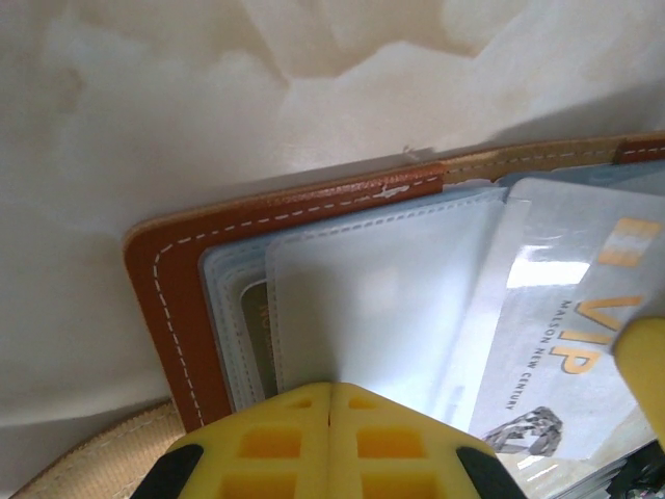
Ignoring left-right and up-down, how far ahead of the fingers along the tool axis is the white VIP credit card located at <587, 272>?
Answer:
Around 0.008 m forward.
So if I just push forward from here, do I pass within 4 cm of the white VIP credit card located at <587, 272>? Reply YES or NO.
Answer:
NO
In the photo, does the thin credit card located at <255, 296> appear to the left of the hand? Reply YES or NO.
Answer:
YES
